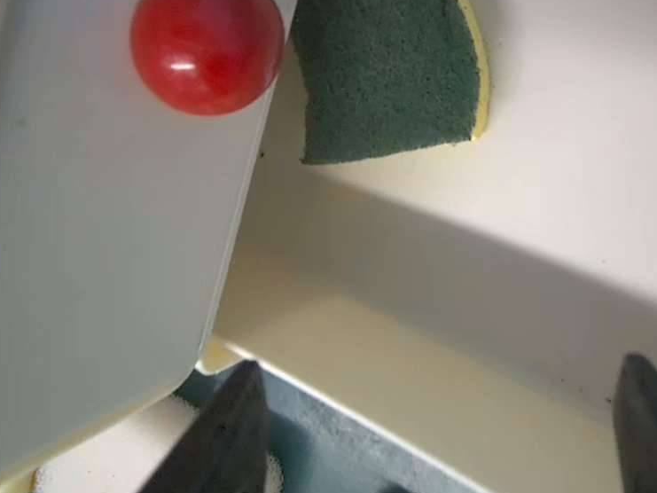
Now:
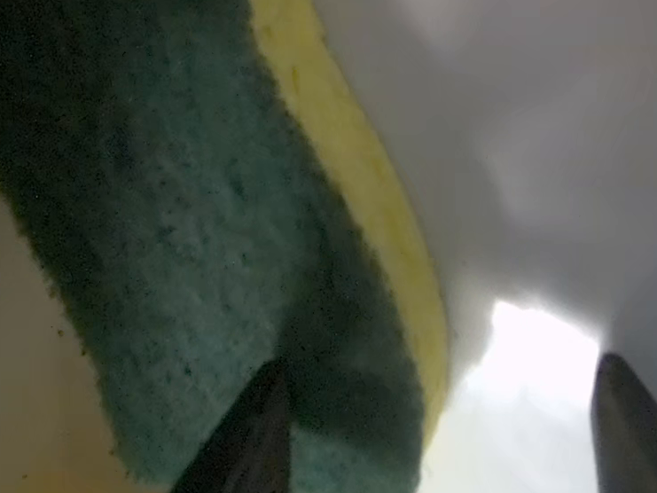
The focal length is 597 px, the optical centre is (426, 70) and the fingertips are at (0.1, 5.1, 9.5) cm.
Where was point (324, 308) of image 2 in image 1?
[438, 29]
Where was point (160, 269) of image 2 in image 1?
[357, 30]
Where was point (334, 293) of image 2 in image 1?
[444, 20]
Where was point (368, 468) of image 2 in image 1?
[454, 115]
